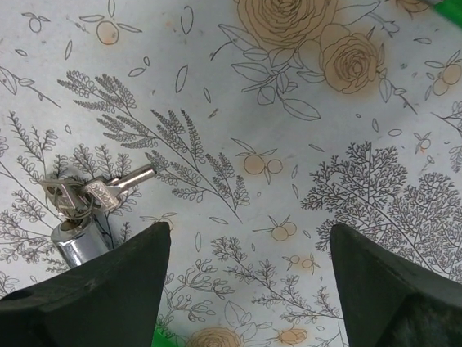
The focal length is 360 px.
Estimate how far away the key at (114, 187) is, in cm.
18.5
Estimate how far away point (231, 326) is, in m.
0.24
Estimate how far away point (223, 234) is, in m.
0.20
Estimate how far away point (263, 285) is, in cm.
22.5
